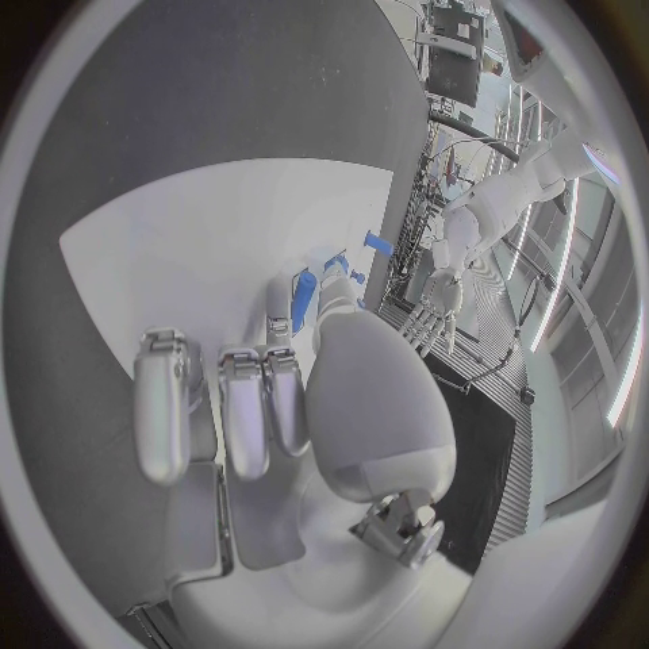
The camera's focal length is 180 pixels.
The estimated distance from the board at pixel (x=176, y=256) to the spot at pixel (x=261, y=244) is 2 inches.
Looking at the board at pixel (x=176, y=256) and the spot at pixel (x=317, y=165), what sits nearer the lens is the board at pixel (x=176, y=256).
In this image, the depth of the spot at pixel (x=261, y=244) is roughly 4 inches.
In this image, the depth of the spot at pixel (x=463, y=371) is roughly 36 inches.
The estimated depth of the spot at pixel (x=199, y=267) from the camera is 3 inches.
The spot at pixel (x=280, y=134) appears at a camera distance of 3 inches.
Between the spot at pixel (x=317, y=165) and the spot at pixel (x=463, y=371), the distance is 49 inches.
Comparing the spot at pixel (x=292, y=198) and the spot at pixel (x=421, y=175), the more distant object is the spot at pixel (x=421, y=175).
